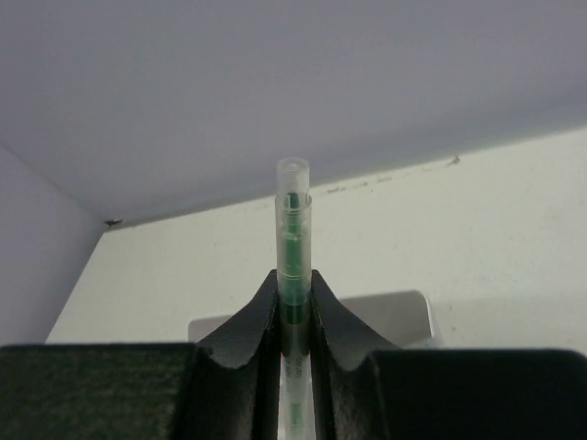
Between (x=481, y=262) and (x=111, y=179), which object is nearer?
(x=481, y=262)

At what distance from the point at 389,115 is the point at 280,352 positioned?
0.400 m

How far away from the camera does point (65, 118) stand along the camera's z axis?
0.567m

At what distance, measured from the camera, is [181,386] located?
0.035 metres

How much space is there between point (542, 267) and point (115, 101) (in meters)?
0.538

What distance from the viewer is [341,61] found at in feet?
1.386

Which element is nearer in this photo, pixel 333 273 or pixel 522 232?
pixel 522 232

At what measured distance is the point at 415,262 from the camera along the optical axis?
40.1 cm

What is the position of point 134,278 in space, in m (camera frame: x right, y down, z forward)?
(-0.256, 0.094, 0.623)

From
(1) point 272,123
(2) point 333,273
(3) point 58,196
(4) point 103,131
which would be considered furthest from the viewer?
(3) point 58,196

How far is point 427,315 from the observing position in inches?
8.99

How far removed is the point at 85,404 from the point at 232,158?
558mm

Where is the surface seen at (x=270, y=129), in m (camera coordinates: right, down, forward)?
(-0.030, -0.120, 0.515)

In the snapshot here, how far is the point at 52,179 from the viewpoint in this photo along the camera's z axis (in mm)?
705

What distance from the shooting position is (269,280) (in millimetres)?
134

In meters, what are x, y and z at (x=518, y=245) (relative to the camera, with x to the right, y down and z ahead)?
(0.214, 0.024, 0.360)

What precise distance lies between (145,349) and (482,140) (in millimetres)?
504

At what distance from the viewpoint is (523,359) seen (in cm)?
3.4

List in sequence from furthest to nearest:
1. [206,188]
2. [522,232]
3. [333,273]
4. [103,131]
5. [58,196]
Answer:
[58,196] → [206,188] → [103,131] → [333,273] → [522,232]

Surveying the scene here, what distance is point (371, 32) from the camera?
0.392 metres

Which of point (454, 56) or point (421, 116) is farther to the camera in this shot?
point (421, 116)

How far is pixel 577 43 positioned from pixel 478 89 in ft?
0.304

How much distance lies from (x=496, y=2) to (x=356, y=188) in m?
0.246
